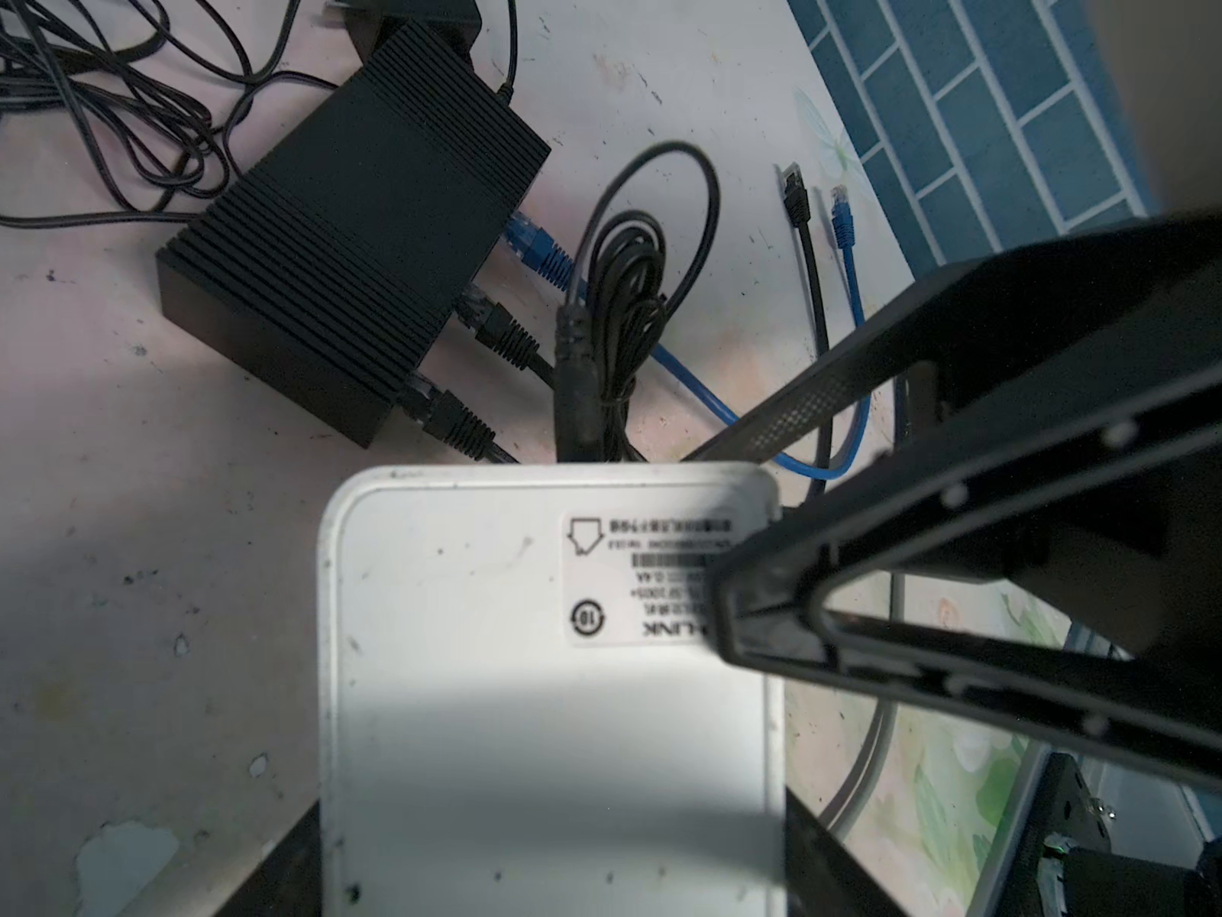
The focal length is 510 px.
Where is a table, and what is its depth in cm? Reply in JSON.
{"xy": [39, 476], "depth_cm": 13.0}
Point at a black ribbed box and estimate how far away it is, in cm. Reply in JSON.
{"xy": [356, 230], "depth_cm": 16.2}
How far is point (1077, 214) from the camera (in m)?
0.444
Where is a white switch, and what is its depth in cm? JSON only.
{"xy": [514, 675], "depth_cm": 7.4}
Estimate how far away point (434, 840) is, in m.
0.073
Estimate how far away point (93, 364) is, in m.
0.141
